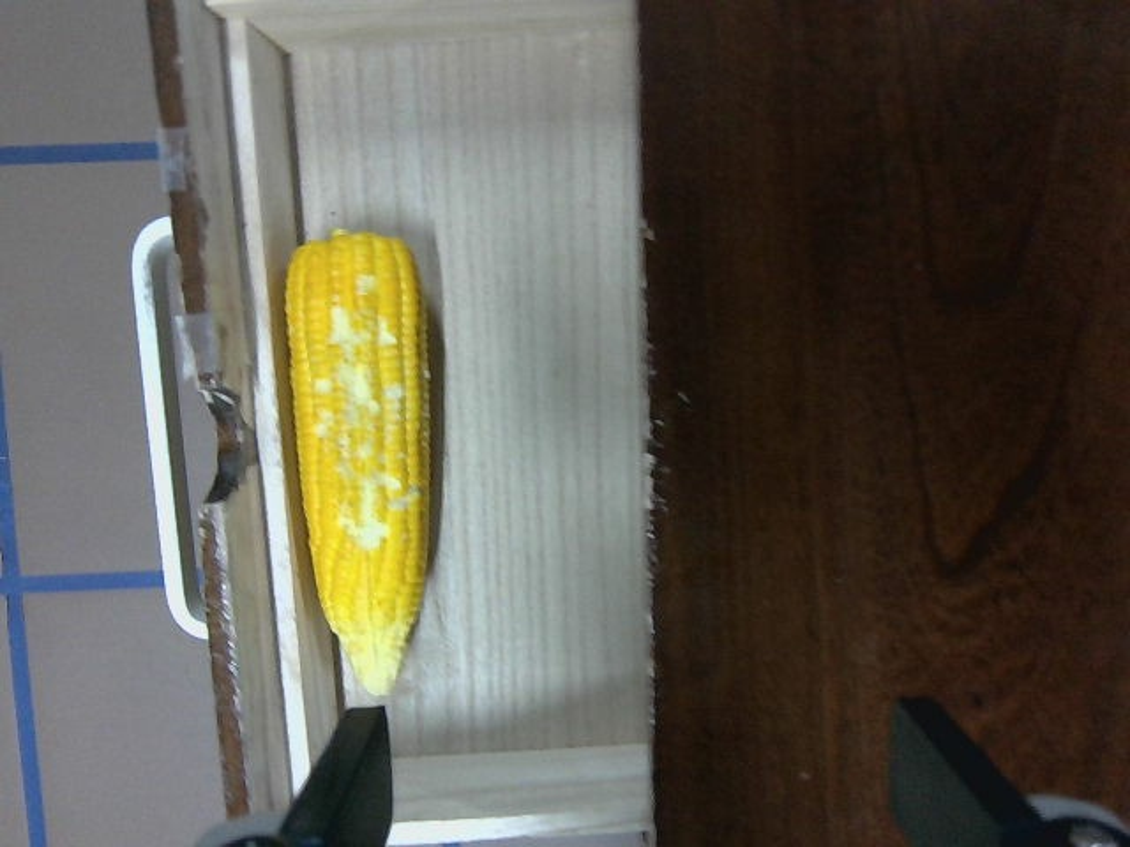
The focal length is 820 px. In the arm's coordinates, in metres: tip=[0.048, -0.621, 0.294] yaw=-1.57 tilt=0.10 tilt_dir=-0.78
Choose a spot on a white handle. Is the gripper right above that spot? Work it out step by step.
White handle: pixel (154, 269)
Where the gripper would land: (570, 544)
Error right in the image ≈ -0.158 m
Error up in the image ≈ 0.116 m
Image right, in the arm's axes = (cos(yaw), sin(yaw)) = (cos(-1.57), sin(-1.57)) = (0.001, -1.000)
Image up, in the arm's axes = (-sin(yaw), cos(yaw)) = (1.000, 0.001)
Move = error right · image right + error up · image up = -0.158 · (0.001, -1.000) + 0.116 · (1.000, 0.001) = (0.116, 0.158) m
Goal = tip + move = (0.048, -0.621) + (0.116, 0.158) = (0.164, -0.463) m
Distance to move = √(0.116² + 0.158²) = 0.196 m
Lined up (within 0.02 m)? 0.196 ≥ 0.02, so no
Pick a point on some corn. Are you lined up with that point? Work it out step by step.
Corn: pixel (355, 313)
Where the gripper would land: (570, 544)
Error right in the image ≈ -0.078 m
Error up in the image ≈ 0.095 m
Image right, in the arm's axes = (cos(yaw), sin(yaw)) = (cos(-1.57), sin(-1.57)) = (0.001, -1.000)
Image up, in the arm's axes = (-sin(yaw), cos(yaw)) = (1.000, 0.001)
Move = error right · image right + error up · image up = -0.078 · (0.001, -1.000) + 0.095 · (1.000, 0.001) = (0.095, 0.078) m
Goal = tip + move = (0.048, -0.621) + (0.095, 0.078) = (0.143, -0.543) m
Distance to move = √(0.095² + 0.078²) = 0.123 m
Lined up (within 0.02 m)? 0.123 ≥ 0.02, so no
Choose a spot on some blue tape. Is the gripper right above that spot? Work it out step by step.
Blue tape: pixel (119, 150)
Where the gripper would land: (570, 544)
Error right in the image ≈ -0.235 m
Error up in the image ≈ 0.203 m
Image right, in the arm's axes = (cos(yaw), sin(yaw)) = (cos(-1.57), sin(-1.57)) = (0.001, -1.000)
Image up, in the arm's axes = (-sin(yaw), cos(yaw)) = (1.000, 0.001)
Move = error right · image right + error up · image up = -0.235 · (0.001, -1.000) + 0.203 · (1.000, 0.001) = (0.203, 0.235) m
Goal = tip + move = (0.048, -0.621) + (0.203, 0.235) = (0.251, -0.386) m
Distance to move = √(0.203² + 0.235²) = 0.311 m
Lined up (within 0.02 m)? 0.311 ≥ 0.02, so no
